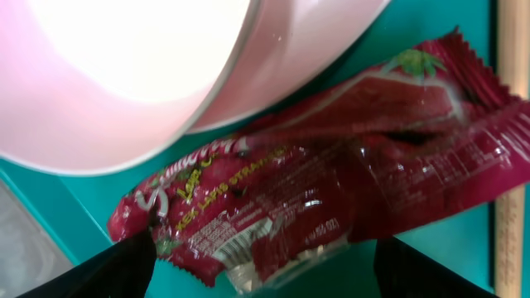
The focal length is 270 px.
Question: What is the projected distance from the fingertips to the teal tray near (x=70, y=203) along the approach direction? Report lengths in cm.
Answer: 4.8 centimetres.

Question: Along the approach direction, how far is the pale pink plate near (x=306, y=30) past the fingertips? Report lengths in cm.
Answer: 1.9 centimetres.

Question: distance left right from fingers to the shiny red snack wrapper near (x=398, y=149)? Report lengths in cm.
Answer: 3.9 centimetres right.

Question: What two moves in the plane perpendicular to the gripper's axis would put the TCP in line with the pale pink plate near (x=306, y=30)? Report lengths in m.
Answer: 0.013 metres right, then 0.069 metres up.

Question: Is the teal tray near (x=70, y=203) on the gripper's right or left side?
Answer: Left.

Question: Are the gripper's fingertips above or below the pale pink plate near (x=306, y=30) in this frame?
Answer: Below.

